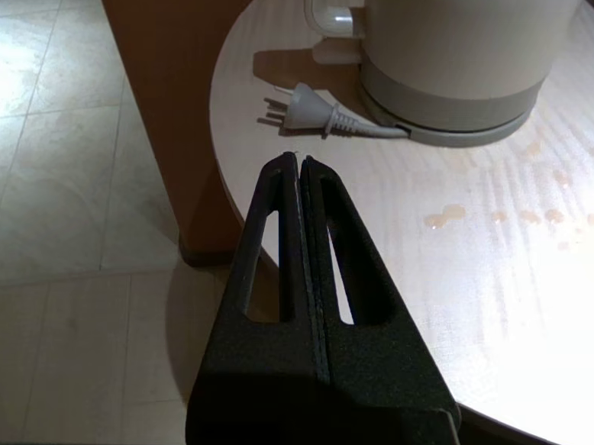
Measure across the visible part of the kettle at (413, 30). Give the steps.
Physical size ≈ 16.9 cm
Endpoints: (315, 30), (567, 30)
Size in the image = 567 − 315 = 252 px
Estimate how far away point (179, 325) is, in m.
1.181
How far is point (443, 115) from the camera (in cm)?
37.6
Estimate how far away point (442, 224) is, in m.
0.356
